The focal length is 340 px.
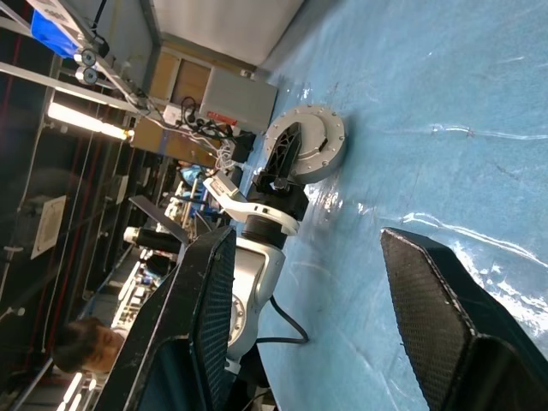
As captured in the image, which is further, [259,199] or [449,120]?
[259,199]

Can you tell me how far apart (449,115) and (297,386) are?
0.917 feet

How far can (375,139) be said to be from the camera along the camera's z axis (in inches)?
12.86

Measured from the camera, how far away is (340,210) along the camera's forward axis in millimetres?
355

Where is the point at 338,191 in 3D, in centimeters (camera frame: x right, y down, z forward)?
(7.4, -1.8, 37.2)

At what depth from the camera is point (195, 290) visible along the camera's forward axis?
69 millimetres

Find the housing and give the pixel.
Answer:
(312, 141)

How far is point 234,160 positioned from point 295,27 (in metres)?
0.392

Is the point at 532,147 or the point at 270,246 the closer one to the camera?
the point at 532,147

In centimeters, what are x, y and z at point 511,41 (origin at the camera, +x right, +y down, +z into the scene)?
(14.5, -10.1, 20.3)

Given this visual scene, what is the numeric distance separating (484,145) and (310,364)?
0.240 m

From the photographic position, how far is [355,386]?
25.0cm

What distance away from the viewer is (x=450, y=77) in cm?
24.6

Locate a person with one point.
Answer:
[86,343]

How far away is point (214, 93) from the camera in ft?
2.590

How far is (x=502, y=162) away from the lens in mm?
186

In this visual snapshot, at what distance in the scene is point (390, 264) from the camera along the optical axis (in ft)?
0.327

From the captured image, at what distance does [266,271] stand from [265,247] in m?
0.024

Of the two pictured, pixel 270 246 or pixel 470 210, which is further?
pixel 270 246
